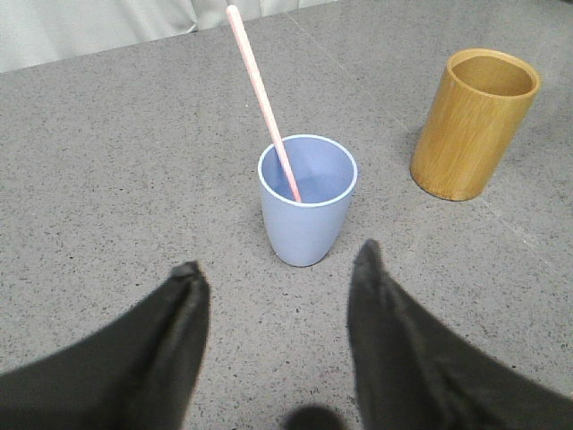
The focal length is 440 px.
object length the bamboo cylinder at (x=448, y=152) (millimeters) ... 147
